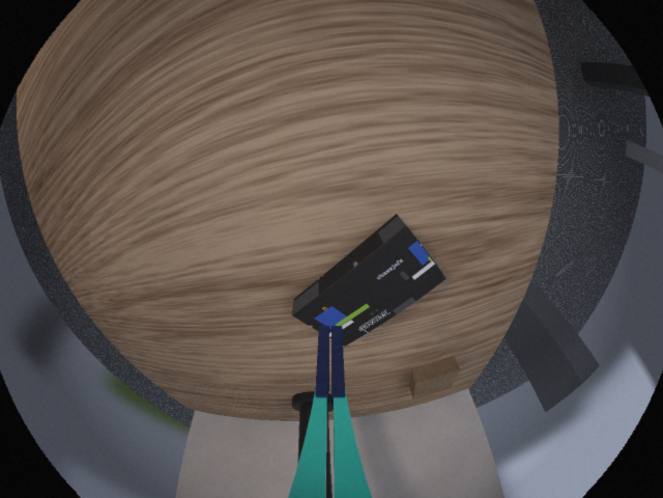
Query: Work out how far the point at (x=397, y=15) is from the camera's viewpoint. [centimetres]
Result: 9.5 centimetres
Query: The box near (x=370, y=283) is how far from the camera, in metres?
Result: 0.187 metres
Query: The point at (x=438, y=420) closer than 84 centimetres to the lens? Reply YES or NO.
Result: YES
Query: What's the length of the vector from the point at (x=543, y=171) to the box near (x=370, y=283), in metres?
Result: 0.244 metres
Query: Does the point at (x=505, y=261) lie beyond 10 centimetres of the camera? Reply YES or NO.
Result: YES
